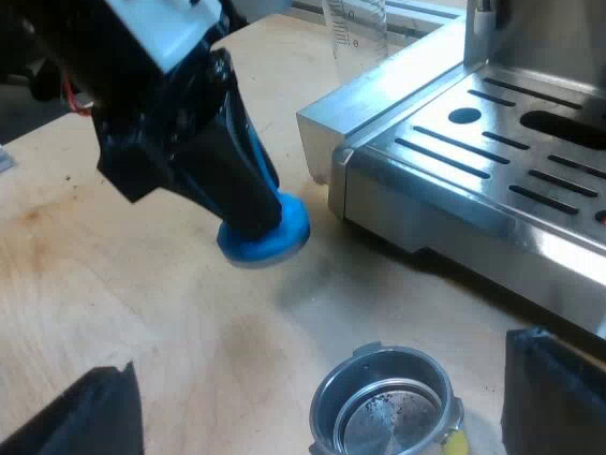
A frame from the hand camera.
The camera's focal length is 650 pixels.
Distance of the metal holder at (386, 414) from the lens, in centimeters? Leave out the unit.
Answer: 27.2
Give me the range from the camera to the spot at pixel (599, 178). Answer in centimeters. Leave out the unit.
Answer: 31.5
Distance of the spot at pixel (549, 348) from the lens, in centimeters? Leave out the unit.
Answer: 9.9
